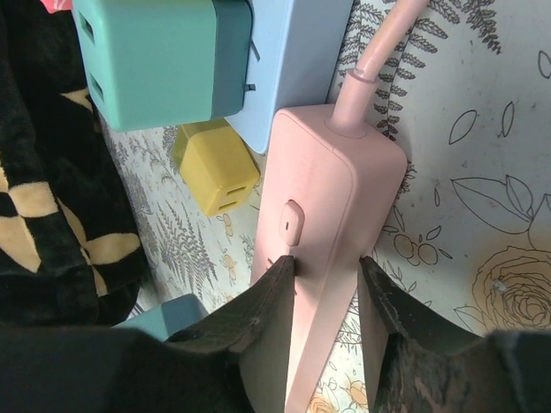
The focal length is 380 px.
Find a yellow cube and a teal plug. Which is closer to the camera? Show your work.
Yellow cube: pixel (217, 167), depth ≈ 19.1 cm
Teal plug: pixel (164, 48), depth ≈ 10.9 cm
Compare the depths: 10.9 < 19.1
Closer: teal plug
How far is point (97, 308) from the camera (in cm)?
42.0
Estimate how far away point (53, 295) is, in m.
0.407
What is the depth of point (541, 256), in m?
0.104
